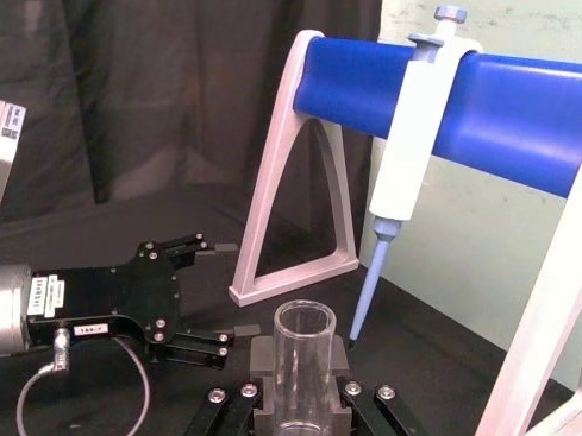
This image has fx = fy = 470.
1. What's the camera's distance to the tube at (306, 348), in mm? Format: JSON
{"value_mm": 137}
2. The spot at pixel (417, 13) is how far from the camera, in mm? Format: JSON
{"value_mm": 767}
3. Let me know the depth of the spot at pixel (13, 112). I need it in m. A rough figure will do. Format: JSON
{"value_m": 0.21}
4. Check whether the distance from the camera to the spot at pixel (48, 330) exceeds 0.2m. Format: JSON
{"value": true}
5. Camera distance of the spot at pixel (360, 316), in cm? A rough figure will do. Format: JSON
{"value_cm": 35}
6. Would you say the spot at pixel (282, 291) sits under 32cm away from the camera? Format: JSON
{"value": false}
